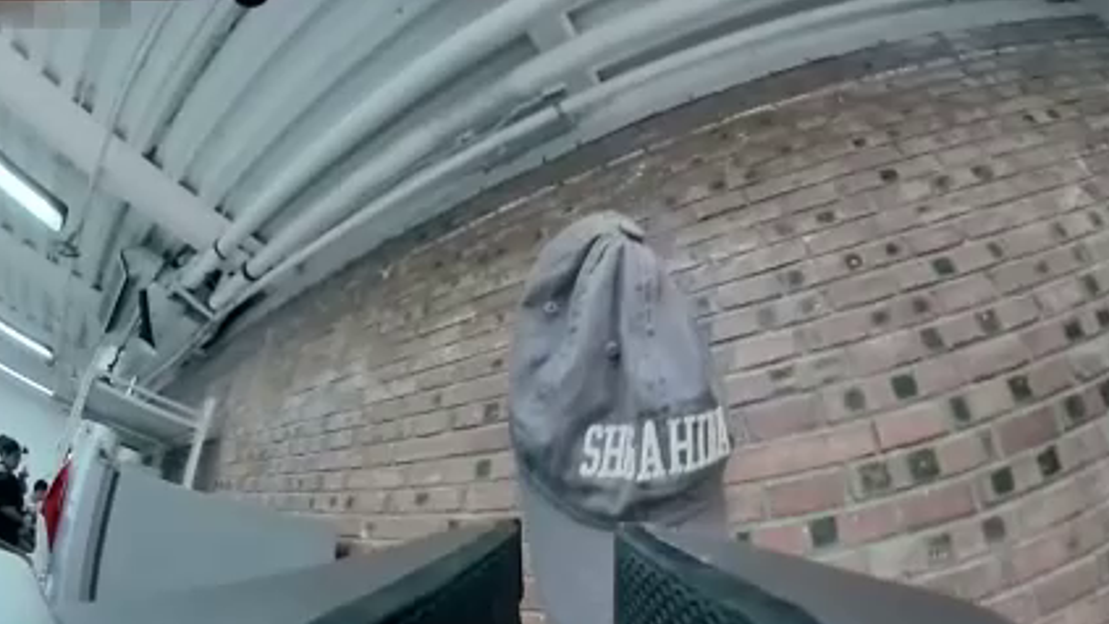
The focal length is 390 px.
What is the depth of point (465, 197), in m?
1.364
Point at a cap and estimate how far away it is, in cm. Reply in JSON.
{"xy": [617, 418], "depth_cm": 19.1}
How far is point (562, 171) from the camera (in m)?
1.155
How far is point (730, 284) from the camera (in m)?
0.710
